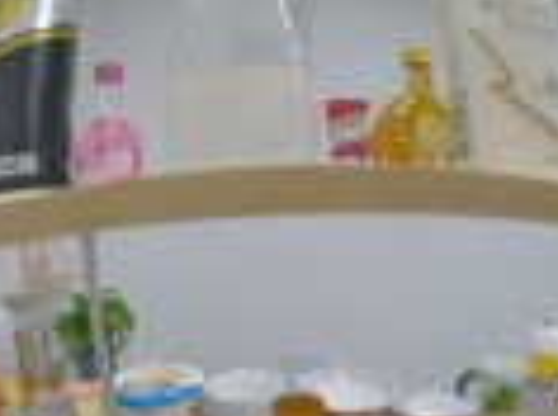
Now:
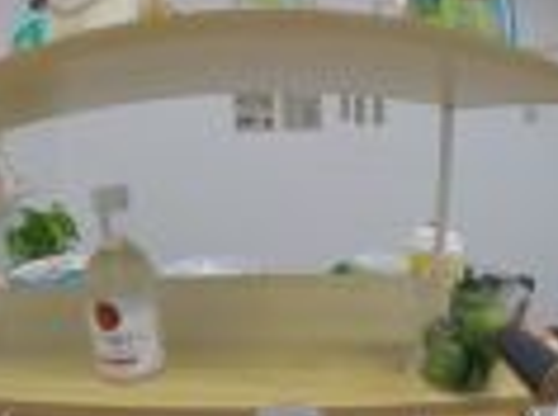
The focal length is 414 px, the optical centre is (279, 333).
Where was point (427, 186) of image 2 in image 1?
[475, 263]
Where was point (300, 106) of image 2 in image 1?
hidden
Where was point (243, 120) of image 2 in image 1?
hidden
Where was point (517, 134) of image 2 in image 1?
hidden
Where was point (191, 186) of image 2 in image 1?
[242, 272]
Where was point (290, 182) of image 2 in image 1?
[343, 266]
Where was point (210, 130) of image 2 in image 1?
hidden
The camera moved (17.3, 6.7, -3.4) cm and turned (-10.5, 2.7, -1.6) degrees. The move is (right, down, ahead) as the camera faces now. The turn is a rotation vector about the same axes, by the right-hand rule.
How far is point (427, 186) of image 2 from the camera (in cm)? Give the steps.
Same point in image 1: (475, 263)
Lens distortion: too large to triangulate
Depth by eye ≈ 189.9 cm
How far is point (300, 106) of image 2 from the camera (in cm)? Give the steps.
Same point in image 1: hidden, so can't triangulate
Depth by eye ≈ 171.5 cm
